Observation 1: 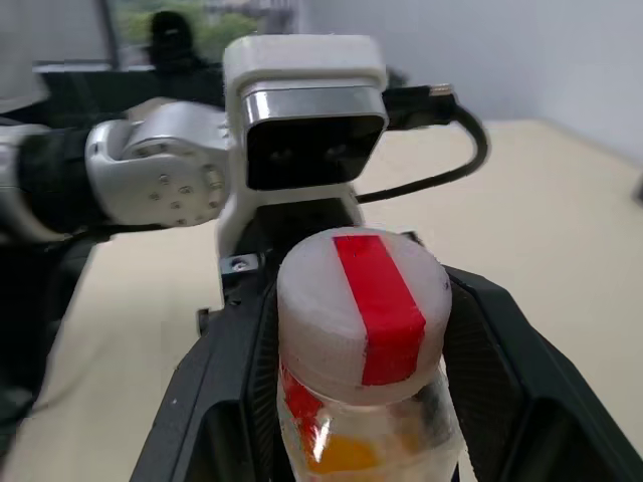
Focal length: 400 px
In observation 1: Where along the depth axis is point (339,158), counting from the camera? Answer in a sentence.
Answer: The distance between the camera and point (339,158) comes out to 12.8 cm.
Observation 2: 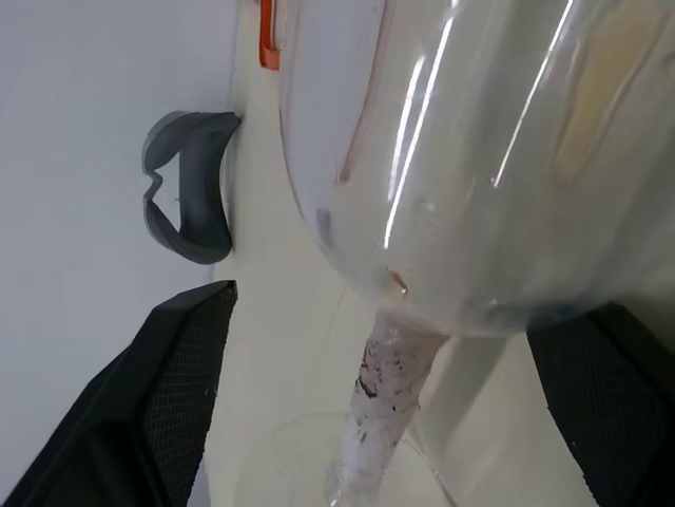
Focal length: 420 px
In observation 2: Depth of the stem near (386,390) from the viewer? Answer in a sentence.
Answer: By my estimate, the stem near (386,390) is 10.0 cm from the camera.
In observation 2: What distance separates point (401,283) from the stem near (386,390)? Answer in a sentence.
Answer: Going straight from point (401,283) to the stem near (386,390) covers 3.5 cm.
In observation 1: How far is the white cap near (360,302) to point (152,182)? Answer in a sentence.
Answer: The white cap near (360,302) and point (152,182) sit about 15.2 cm from each other.
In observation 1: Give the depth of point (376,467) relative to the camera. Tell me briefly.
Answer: The distance from the camera to point (376,467) is 8.8 cm.
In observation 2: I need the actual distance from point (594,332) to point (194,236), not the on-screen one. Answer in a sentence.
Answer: The actual distance between point (594,332) and point (194,236) is close to 41.3 cm.
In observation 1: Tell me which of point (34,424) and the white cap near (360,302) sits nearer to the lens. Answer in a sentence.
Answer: Comparing point (34,424) with the white cap near (360,302), the nearer to the camera is the white cap near (360,302).
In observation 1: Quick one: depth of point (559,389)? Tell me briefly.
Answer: Point (559,389) has a depth from the camera of 6.1 cm.
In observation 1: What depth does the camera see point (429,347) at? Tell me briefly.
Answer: The z-distance from the camera to point (429,347) is 7.8 cm.
